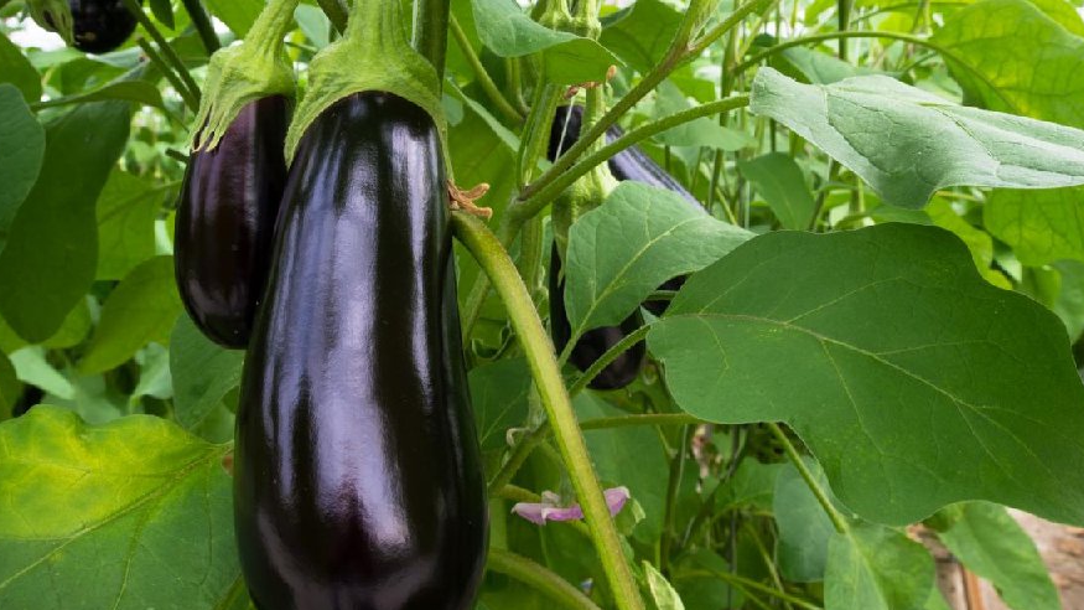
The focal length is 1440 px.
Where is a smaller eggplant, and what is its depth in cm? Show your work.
Location: (232, 222)
Edges: (209, 337), (257, 101)
Apparent size = √((257 - 209)² + (337 - 101)²) = 241 px
Real size ≈ 10.2 cm
Distance = focal length · real size / apparent size = 1440 · 10.2 / 241 = 60.9 cm
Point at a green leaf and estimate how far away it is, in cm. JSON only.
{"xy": [891, 372], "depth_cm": 56.1}
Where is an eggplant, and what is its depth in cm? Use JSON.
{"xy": [361, 407], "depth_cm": 49.3}
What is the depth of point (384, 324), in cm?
50.8
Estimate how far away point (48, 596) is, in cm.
54.2
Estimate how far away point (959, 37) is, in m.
0.822
